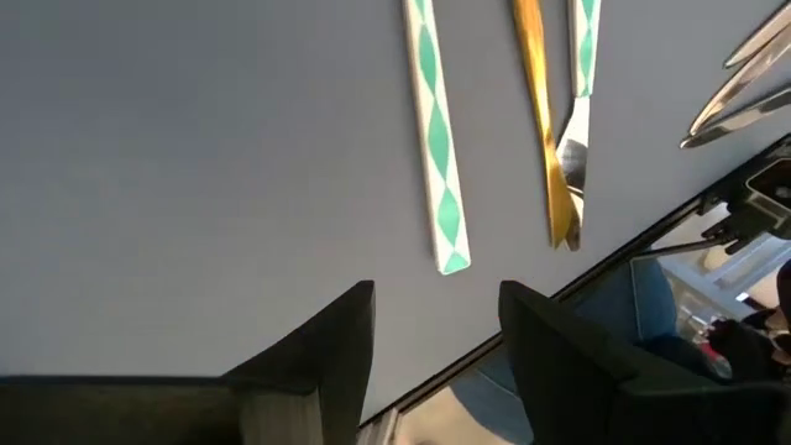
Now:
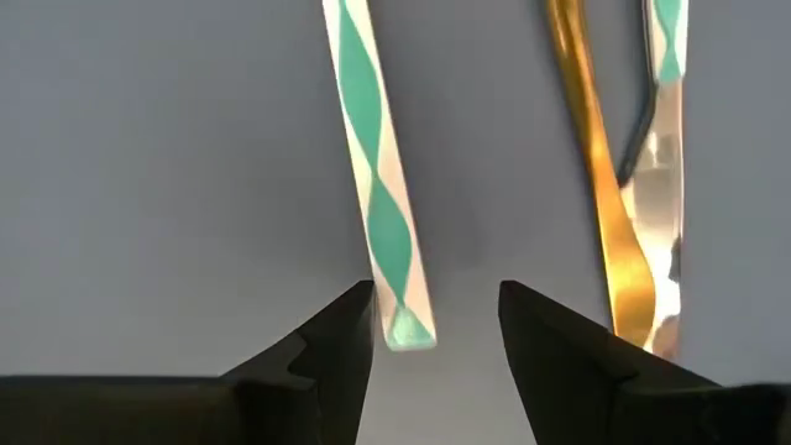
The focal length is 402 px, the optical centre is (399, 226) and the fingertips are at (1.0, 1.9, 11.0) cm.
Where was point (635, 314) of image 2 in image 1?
[563, 232]
